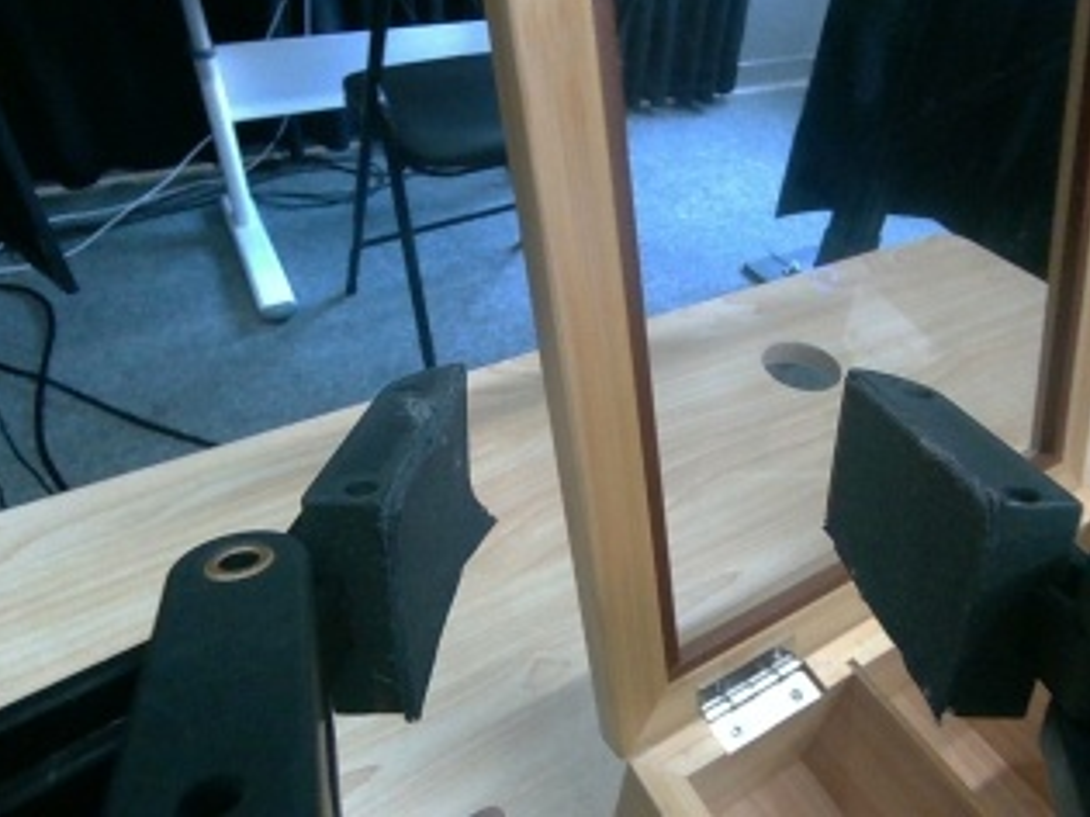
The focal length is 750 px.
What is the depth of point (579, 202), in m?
0.156
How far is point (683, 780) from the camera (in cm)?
20.9
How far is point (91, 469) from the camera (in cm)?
115.7
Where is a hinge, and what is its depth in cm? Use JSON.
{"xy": [769, 687], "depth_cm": 23.2}
